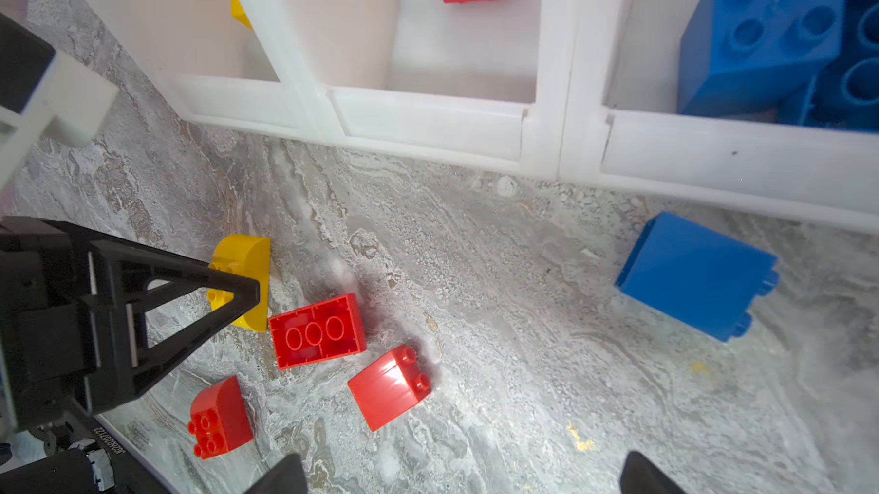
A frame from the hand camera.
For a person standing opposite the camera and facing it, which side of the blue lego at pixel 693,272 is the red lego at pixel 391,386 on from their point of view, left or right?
right

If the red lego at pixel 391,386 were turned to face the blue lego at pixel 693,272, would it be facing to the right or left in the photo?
right

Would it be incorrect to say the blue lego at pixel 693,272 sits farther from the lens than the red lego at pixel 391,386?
yes

